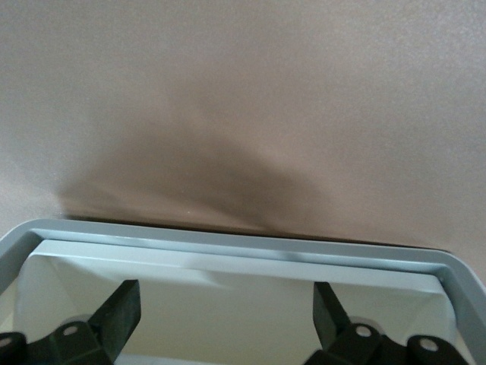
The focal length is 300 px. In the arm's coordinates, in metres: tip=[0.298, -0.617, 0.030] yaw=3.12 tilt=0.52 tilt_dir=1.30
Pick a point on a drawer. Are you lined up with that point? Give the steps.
Drawer: pixel (228, 247)
Spot straight below the gripper: (231, 276)
Error right in the picture ≈ -0.003 m
Error up in the picture ≈ 0.012 m
Picture right, in the arm's axes = (cos(yaw), sin(yaw)) = (cos(3.12), sin(3.12)) = (-1.000, 0.022)
Picture up, in the arm's axes = (-sin(yaw), cos(yaw)) = (-0.022, -1.000)
Move = error right × picture right + error up × picture up = -0.003 × (-1.000, 0.022) + 0.012 × (-0.022, -1.000) = (0.003, -0.012) m
Goal = tip + move = (0.298, -0.617) + (0.003, -0.012) = (0.301, -0.629) m
Distance to move = √(0.003² + (-0.012)²) = 0.012 m
Lined up (within 0.02 m)? 0.012 < 0.02, so yes
